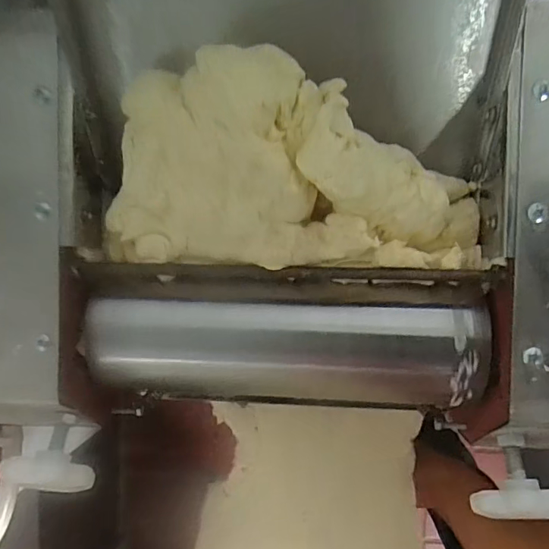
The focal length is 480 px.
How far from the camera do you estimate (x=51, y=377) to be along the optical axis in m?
0.346

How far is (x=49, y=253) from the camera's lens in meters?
0.342

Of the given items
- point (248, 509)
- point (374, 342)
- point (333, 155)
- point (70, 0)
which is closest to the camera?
point (333, 155)

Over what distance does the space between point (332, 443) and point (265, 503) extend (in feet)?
0.300

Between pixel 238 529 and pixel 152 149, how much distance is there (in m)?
0.380

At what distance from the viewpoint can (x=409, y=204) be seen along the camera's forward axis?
32.3 cm

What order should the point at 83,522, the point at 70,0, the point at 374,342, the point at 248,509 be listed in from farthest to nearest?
the point at 83,522, the point at 248,509, the point at 374,342, the point at 70,0

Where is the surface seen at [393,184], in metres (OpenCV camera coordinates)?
(0.078, -0.059, 0.316)

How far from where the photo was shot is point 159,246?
1.144 feet

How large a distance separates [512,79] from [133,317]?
0.323 meters

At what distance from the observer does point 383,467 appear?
0.511 meters

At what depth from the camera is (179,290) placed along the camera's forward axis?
38.7 centimetres

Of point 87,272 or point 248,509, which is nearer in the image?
point 87,272

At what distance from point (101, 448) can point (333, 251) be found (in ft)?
2.956

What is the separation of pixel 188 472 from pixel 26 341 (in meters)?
1.015

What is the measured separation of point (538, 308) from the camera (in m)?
0.323

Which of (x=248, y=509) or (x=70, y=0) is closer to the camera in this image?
(x=70, y=0)

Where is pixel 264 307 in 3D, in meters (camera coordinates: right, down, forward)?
(-0.009, 0.028, 0.408)

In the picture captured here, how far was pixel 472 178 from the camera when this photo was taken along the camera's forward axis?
37.5 centimetres

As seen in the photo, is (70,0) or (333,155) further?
(70,0)

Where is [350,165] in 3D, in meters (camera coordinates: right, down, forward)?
(0.046, -0.065, 0.290)

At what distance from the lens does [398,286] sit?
0.370 metres

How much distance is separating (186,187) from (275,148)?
7.0 cm
